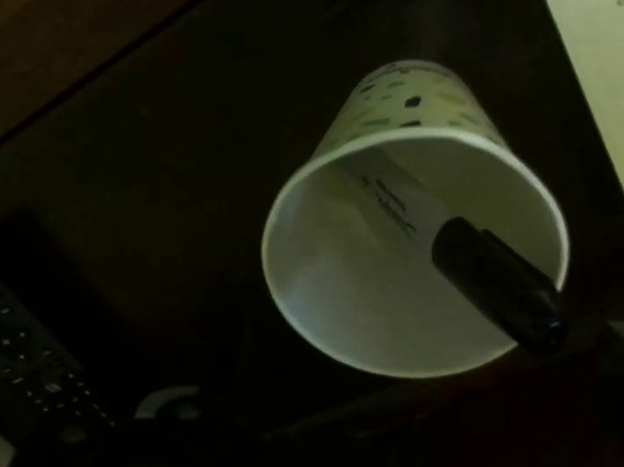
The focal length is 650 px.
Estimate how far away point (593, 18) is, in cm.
22.7
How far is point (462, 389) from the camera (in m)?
0.361
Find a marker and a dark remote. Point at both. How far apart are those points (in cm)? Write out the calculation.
Marker: at (498, 286), depth: about 18.7 cm
Dark remote: at (11, 342), depth: about 34.9 cm
Offset in the image plane: about 21.8 cm
Depth offset = 34.9 - 18.7 = 16.2 cm
Distance = sqrt(offset in the image plane^2 + depth offset^2) = sqrt(21.8^2 + 16.2^2) = 27.2 cm
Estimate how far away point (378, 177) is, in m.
0.245
